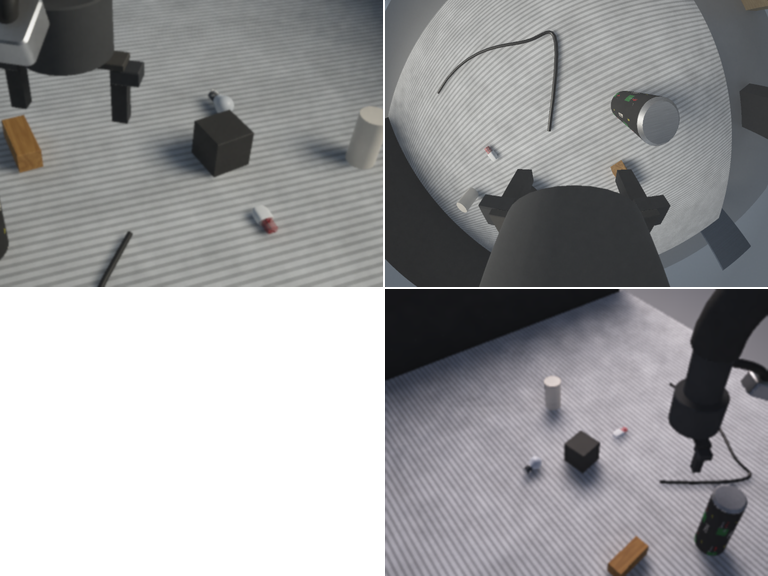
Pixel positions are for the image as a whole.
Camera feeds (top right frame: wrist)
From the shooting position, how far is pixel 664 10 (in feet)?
0.576

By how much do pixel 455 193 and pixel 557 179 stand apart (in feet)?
1.209

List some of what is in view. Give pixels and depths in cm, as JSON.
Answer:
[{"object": "plug", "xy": [491, 154], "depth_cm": 28.3}, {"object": "can", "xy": [647, 115], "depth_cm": 12.9}, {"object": "cylinder", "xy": [467, 199], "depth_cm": 29.8}]

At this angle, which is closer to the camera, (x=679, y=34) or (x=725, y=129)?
(x=679, y=34)

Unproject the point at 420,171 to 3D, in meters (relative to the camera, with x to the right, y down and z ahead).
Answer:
(-0.592, 0.104, 0.333)

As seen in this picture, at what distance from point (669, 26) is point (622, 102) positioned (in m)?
0.217

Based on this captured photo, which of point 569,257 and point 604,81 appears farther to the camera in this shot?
point 604,81

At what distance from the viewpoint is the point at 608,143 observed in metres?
0.284

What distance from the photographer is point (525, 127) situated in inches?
10.77

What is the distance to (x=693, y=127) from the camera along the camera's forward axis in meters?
0.268

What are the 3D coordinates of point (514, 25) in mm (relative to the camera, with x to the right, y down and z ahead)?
(-116, -220, 198)

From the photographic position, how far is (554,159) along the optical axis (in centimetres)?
29.8

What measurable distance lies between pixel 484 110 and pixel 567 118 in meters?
0.174

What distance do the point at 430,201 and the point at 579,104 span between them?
0.719 m

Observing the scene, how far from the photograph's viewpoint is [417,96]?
235 millimetres

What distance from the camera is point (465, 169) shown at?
0.316 m

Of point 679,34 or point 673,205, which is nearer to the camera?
point 679,34

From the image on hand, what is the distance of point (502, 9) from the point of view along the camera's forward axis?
0.181m
